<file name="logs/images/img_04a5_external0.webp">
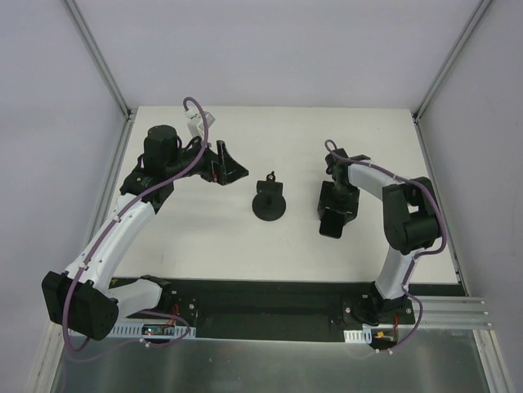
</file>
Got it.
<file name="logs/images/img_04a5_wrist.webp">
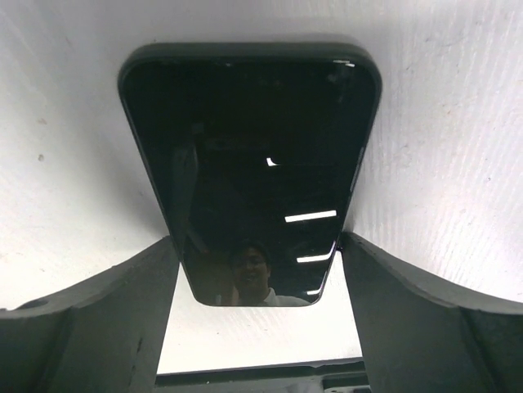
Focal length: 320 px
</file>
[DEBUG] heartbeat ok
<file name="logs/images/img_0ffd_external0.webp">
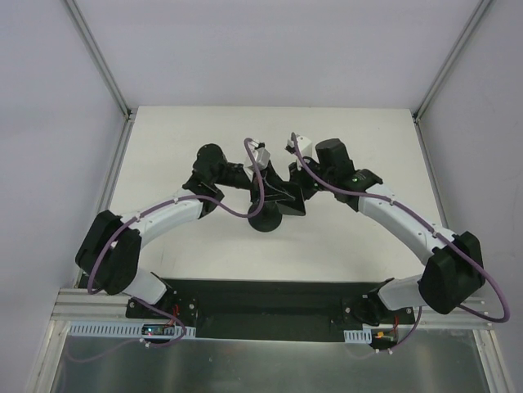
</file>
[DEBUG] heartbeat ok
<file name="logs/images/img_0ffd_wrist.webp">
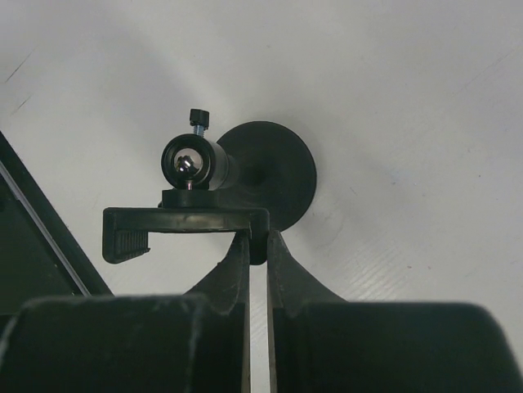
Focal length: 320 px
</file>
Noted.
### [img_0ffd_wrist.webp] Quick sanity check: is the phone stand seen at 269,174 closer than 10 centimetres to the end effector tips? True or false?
false

